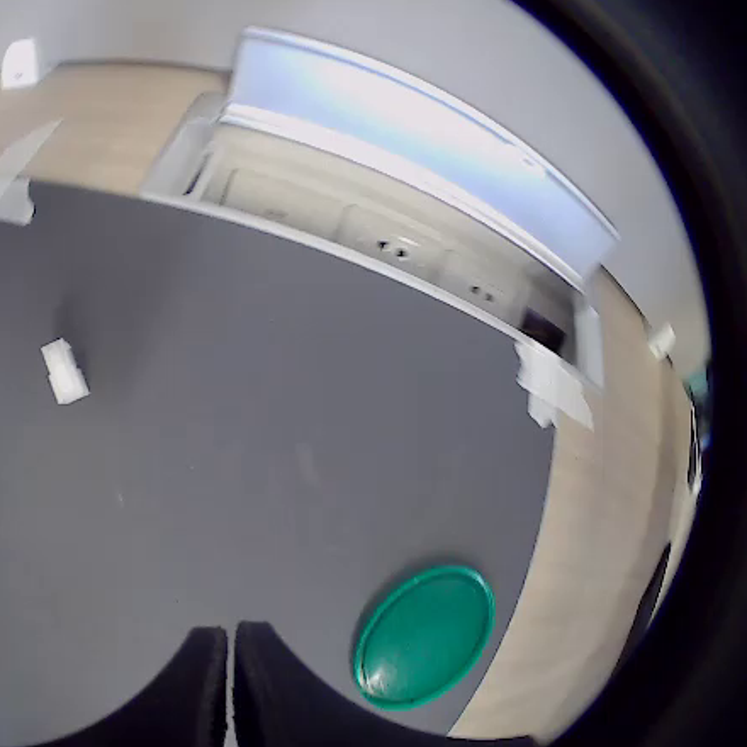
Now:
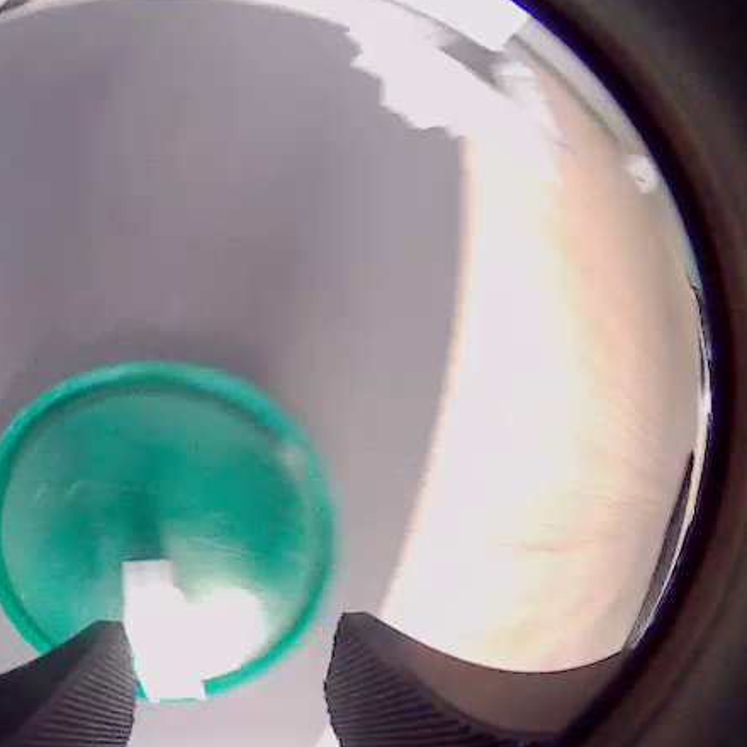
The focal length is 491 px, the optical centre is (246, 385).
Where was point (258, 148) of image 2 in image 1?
[483, 468]
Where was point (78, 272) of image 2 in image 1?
[415, 535]
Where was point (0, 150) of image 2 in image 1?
[366, 453]
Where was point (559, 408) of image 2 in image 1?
[568, 559]
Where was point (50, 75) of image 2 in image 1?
[383, 390]
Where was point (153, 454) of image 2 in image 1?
[436, 605]
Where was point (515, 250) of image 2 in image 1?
[564, 490]
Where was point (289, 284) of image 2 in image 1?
[486, 533]
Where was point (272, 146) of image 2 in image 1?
[488, 466]
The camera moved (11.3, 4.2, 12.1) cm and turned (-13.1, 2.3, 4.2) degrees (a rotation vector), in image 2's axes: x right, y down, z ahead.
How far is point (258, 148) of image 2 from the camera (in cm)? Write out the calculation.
Match in image 1: (483, 468)
Lens distortion: too large to triangulate
Depth: about 10.6 cm
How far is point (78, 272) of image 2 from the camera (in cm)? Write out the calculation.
Match in image 1: (415, 535)
Lens distortion: too large to triangulate
Depth: about 9.9 cm
